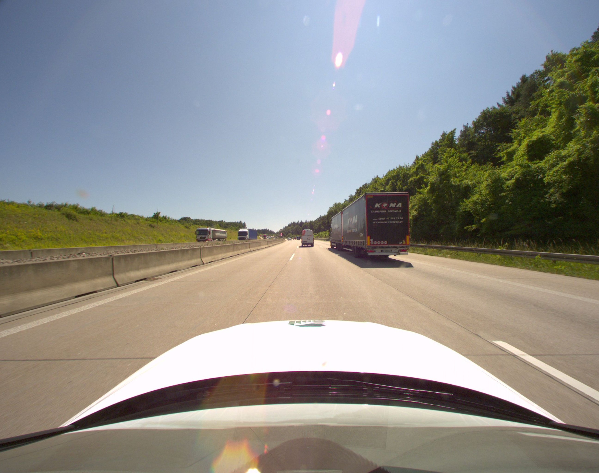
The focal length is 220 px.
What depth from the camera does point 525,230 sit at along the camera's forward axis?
14.0m

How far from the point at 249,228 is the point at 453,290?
2365 inches

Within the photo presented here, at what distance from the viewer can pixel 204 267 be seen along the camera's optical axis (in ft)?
39.6

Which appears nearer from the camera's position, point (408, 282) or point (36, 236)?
point (408, 282)

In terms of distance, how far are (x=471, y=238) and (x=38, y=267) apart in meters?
25.1

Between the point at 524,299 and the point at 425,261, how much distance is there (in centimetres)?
845

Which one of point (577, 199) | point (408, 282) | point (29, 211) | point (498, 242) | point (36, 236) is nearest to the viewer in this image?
point (408, 282)

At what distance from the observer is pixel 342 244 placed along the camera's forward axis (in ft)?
67.8

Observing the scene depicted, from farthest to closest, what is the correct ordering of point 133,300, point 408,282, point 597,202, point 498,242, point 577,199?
point 498,242 → point 577,199 → point 597,202 → point 408,282 → point 133,300

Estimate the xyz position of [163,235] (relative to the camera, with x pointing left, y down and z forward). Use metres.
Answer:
(31.56, 0.04, 50.43)

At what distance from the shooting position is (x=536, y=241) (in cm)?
1305

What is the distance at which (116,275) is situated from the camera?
7317 mm

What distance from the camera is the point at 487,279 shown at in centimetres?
775

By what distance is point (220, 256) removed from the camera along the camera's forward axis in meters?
16.1

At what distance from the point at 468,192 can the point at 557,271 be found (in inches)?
556

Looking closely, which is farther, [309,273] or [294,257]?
[294,257]

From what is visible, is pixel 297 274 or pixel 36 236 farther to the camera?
pixel 36 236

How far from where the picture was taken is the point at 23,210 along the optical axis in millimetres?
28302

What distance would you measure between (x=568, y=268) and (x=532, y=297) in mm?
5196

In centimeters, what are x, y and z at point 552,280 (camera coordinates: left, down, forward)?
(-829, 149, 747)

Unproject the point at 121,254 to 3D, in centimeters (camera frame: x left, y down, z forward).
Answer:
(746, 79, 918)

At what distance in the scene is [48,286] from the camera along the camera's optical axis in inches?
212

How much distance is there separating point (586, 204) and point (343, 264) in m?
11.9
